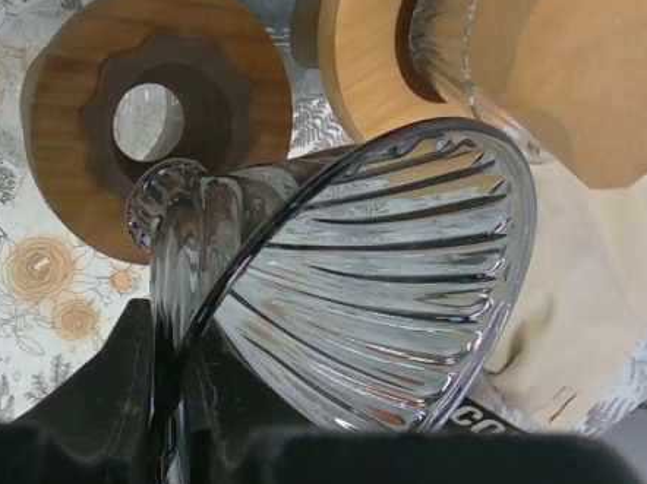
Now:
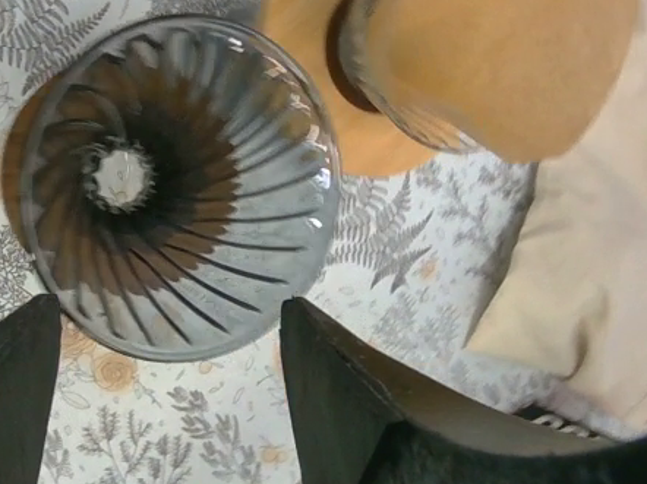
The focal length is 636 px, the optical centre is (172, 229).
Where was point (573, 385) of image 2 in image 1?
[497, 380]
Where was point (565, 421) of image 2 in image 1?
[485, 414]
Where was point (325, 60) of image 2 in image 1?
[395, 33]
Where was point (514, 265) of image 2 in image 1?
hidden
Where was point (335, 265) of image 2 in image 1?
hidden
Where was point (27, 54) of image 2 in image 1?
out of view
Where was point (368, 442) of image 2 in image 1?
on the gripper
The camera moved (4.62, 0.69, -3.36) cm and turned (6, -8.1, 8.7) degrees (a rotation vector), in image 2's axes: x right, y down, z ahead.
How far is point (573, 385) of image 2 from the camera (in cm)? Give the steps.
In image 1: (497, 380)
Lens distortion: small
Corrected for the turn = (497, 380) rotated by (-6, 8.1, -8.7) degrees = (659, 405)
Disparity in x = 659 - 573 = 86 px
Pixels from centre = 659 - 172 = 487 px
Depth = (focal length * move right - pixels from centre * move ahead) / disparity = (636 * 4.62 - 487 * (-3.36)) / 86 = (2938.32 - (-1636.32)) / 86 = 4574.64 / 86 = 53.2 cm
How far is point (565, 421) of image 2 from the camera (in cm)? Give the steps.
In image 1: (485, 414)
Lens distortion: small
Corrected for the turn = (485, 414) rotated by (-6, 8.1, -8.7) degrees = (654, 445)
Disparity in x = 654 - 565 = 89 px
Pixels from centre = 654 - 172 = 482 px
Depth = (focal length * move right - pixels from centre * move ahead) / disparity = (636 * 4.62 - 482 * (-3.36)) / 89 = (2938.32 - (-1619.52)) / 89 = 4557.84 / 89 = 51.2 cm
